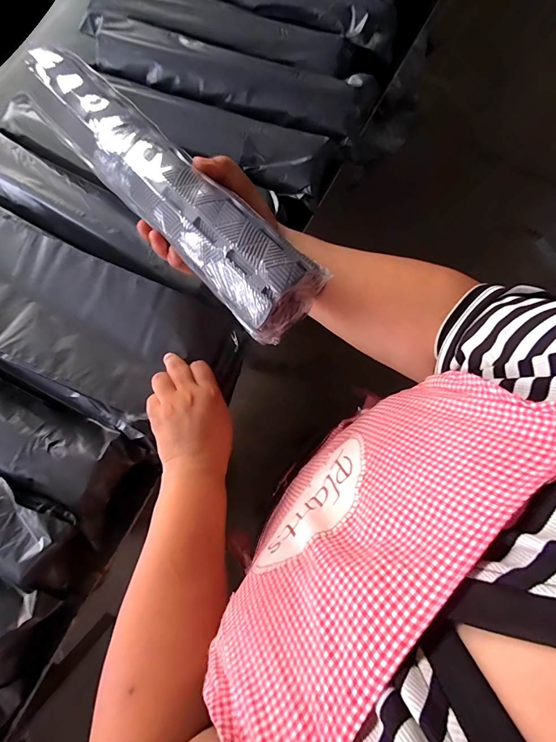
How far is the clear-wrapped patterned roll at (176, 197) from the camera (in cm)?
33.5
